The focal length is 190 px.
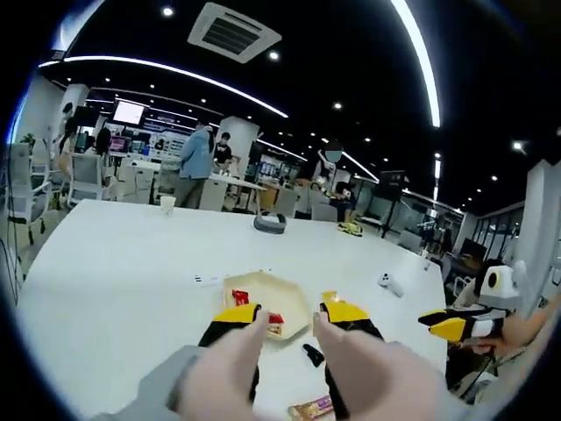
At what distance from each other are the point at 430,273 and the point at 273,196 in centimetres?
413.1

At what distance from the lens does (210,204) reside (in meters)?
2.646

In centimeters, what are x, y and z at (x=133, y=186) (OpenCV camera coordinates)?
(-195.6, -38.5, 173.2)

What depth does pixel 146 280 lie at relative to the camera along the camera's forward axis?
0.302m

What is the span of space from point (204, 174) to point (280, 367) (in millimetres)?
1939

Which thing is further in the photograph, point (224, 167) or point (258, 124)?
point (258, 124)

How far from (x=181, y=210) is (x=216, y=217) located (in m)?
0.183

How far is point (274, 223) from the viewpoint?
92.3 cm

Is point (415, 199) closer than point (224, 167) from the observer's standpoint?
No

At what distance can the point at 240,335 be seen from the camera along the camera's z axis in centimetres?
6.7

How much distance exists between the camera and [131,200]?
173.9 centimetres

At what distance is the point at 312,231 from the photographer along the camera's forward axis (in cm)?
118.5

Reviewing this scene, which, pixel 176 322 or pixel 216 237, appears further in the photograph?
pixel 216 237

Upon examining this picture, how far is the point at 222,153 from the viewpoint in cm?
376.2

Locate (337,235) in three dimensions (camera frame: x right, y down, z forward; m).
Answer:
(0.363, 0.135, 1.300)

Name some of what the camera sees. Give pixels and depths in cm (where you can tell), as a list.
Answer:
- cup (166,203): 65.1 cm
- beige tray (294,296): 43.0 cm
- brown-wrapped snack bar (311,408)
- white controller (389,282): 62.6 cm
- table (105,289)

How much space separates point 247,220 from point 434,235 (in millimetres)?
5225

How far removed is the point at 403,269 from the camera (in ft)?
3.025
